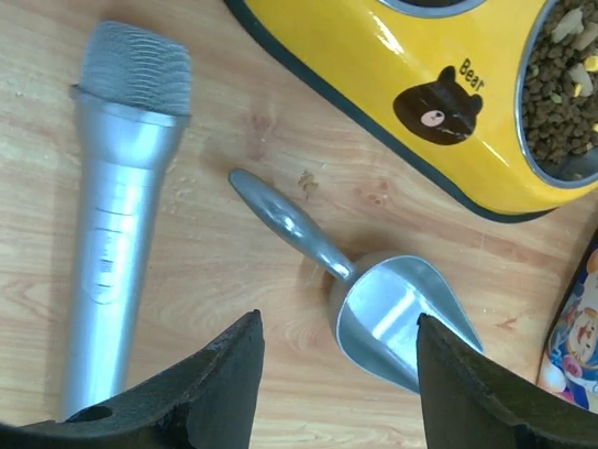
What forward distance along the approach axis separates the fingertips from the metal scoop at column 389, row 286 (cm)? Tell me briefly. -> 11.6 centimeters.
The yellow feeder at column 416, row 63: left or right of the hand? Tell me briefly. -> Easy: right.
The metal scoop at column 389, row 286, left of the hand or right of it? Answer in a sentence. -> That's right.
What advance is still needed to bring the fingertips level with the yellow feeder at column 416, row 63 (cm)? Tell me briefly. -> Around 15.5 centimeters forward.
